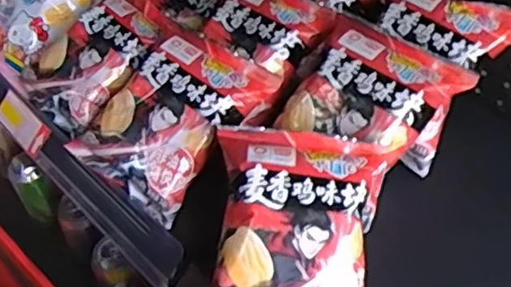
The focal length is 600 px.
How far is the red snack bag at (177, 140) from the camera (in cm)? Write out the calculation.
Edge pixels: (248, 60), (130, 199)
Real size ~ 17.3 cm
Size in the image = sqrt((248 - 130)**2 + (199 - 60)**2) = 182 px
Distance = focal length * real size / size in the image = 600 * 17.3 / 182 = 57.0 cm
